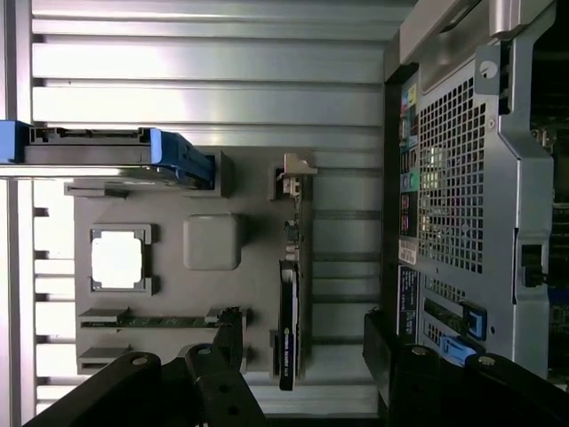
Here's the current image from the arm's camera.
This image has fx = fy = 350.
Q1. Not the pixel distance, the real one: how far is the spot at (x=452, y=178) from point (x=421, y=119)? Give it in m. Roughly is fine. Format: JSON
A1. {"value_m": 0.07}

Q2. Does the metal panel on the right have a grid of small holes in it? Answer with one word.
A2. Yes

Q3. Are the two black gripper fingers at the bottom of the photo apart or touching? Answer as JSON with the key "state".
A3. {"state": "apart"}

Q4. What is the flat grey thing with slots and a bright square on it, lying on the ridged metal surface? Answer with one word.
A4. Motherboard

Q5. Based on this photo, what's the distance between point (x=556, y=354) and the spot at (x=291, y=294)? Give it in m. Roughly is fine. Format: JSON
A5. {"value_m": 0.26}

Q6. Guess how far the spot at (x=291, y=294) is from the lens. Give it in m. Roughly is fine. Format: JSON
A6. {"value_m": 0.25}

